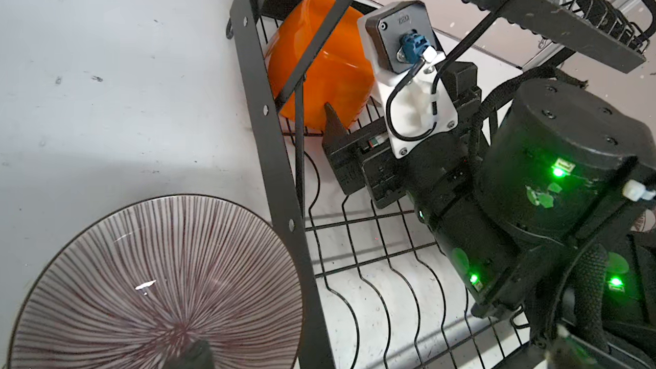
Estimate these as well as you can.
> Were the photo reflected across its horizontal midline, where would the mauve striped bowl located at (179, 272) end up, right or left?
Left
> If this photo were cut into a left photo and a right photo, which one, right or left, would the mauve striped bowl located at (179, 272) mostly be missing from?
Right
